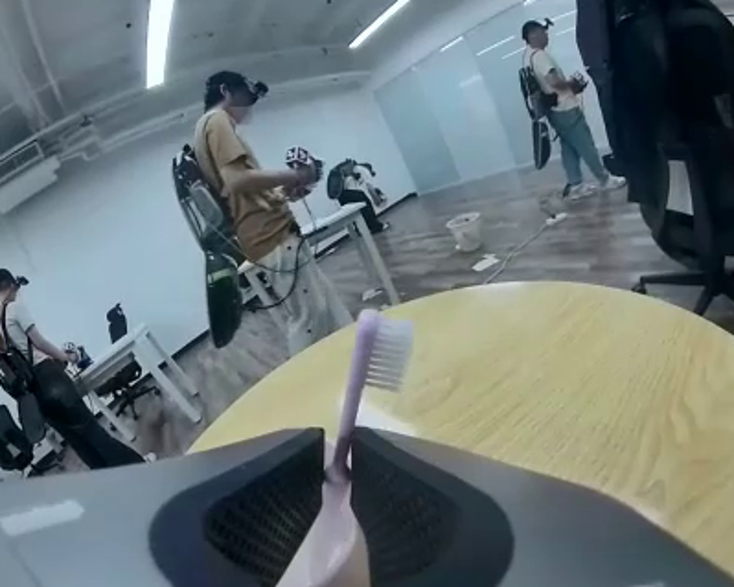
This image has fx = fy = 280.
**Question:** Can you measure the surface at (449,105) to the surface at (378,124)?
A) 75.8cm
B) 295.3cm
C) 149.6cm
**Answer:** C)

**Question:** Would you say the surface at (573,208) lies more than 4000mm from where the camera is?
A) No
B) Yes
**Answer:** A)

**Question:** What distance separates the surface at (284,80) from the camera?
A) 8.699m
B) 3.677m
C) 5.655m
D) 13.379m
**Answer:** B)

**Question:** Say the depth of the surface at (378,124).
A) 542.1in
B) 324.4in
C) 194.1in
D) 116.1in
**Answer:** C)

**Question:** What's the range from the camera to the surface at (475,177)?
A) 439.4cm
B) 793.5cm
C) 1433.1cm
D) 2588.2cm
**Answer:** A)

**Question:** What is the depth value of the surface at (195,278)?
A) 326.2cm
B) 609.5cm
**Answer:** A)

